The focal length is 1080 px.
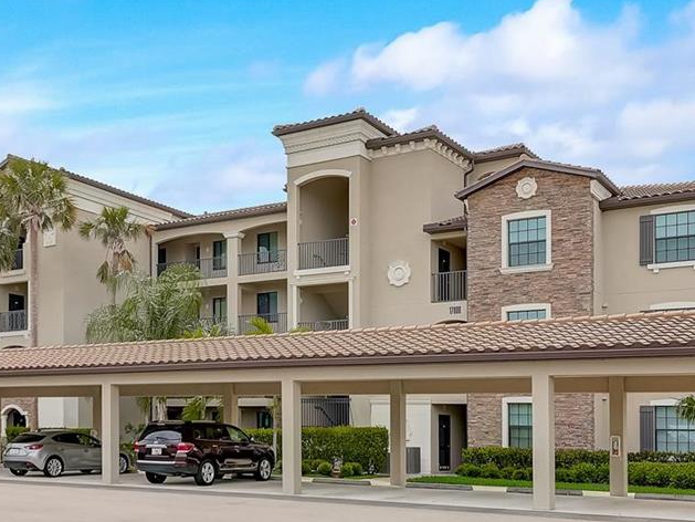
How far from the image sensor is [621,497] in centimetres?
2429

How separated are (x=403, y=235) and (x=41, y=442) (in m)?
15.2

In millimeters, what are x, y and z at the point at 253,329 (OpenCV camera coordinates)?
(-3798, 2745, 43585)

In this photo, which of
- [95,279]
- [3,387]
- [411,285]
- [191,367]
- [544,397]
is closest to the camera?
[544,397]

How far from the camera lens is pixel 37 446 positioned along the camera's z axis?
30224mm

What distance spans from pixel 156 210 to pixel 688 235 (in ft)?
87.4

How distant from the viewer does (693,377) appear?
22.4 meters

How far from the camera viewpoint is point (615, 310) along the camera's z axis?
3382cm

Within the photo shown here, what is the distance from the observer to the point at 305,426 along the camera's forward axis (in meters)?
37.3

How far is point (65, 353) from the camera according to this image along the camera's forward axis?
30.6m

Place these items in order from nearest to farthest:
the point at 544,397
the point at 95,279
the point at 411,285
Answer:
1. the point at 544,397
2. the point at 411,285
3. the point at 95,279

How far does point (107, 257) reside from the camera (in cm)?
4744

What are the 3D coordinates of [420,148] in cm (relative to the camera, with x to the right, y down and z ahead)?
(262, -404, 3911)

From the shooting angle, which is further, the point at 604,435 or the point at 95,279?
the point at 95,279

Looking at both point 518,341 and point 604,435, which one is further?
point 604,435

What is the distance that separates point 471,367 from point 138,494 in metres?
8.10

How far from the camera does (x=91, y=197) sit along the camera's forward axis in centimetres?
4747

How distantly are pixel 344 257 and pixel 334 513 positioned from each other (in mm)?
21521

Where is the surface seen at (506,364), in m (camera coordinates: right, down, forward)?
(3.04, 1.98, 20.95)

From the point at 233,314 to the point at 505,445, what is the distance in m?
15.7

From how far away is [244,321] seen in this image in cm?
4565

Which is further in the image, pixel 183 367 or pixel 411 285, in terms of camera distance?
pixel 411 285

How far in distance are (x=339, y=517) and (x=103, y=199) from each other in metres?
31.8
